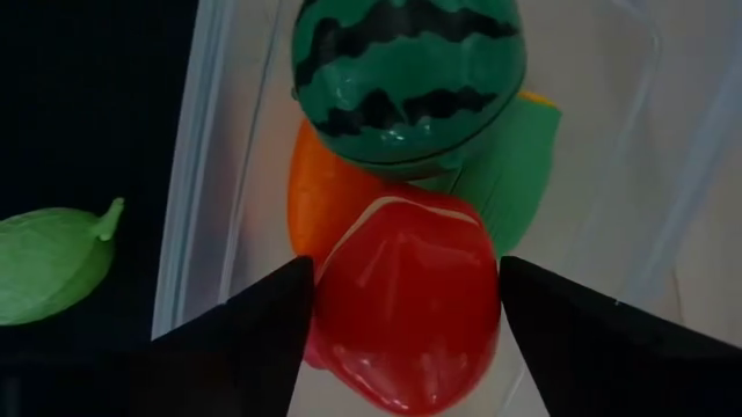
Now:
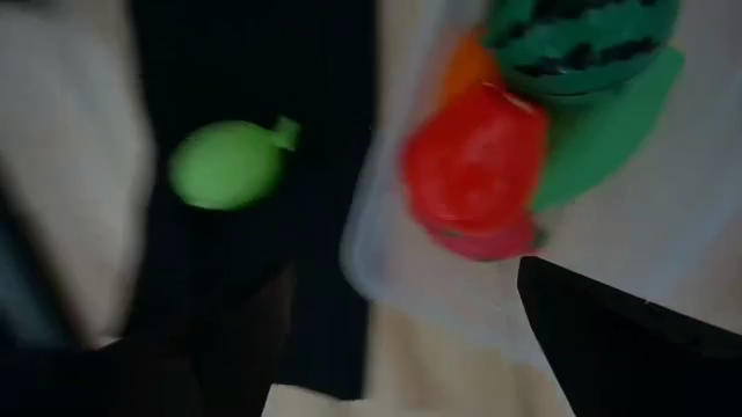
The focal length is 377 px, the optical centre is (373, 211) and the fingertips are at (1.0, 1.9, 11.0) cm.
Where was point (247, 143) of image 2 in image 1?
[62, 240]
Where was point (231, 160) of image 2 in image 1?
[35, 265]
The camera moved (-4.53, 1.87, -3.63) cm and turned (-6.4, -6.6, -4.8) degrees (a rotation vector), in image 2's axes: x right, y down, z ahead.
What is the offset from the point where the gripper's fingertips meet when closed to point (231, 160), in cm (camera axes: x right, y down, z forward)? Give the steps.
In image 1: (35, 265)
Lens distortion: small
With the camera's turn undone = (35, 265) rotated by (6.4, 6.6, 4.8) degrees = (106, 196)
Parallax in x = 106 - 231 = -125 px
Pixels from centre = 106 - 373 = -267 px
Depth = (focal length * move right - pixels from centre * move ahead) / parallax = (377 * (-4.53) - (-267) * (-3.63)) / (-125) = (-1707.81 - 969.21) / (-125) = -2677.02 / (-125) = 21.4 cm
Right of the camera = (x - centre x) * depth / focal length = (231 - 373) * 21.4 / 377 = -8.1 cm
Down from the camera = (y - centre y) * depth / focal length = (160 - 211) * 21.4 / 377 = -2.9 cm
Offset = (right, down, depth) - fingertips = (-8.1, -2.9, 21.4) - (1.0, 1.9, 11.0) = (-9.1, -4.8, 10.4) cm
Would closing now pinch that exact spot? no
